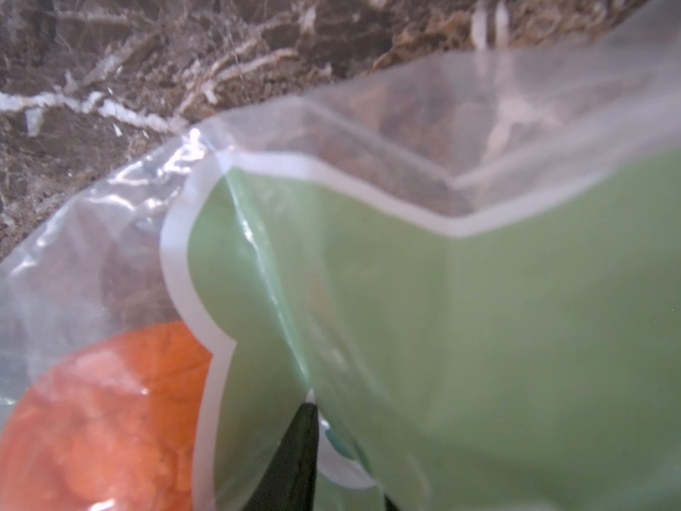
Is the spot at pixel 31,238 more in the foreground than the spot at pixel 135,30? Answer yes or no.
Answer: no
camera-to-spot at pixel 93,161 minus camera-to-spot at pixel 314,449?
Answer: about 0.037 m
In this picture, how far from the camera is the spot at pixel 538,51?
Answer: about 0.072 m
Based on this photo, what's the distance between the spot at pixel 314,449 and the spot at pixel 31,238?
Answer: about 0.159 m
Could you estimate how far the spot at pixel 401,117 is from the camera?
Answer: about 0.085 m
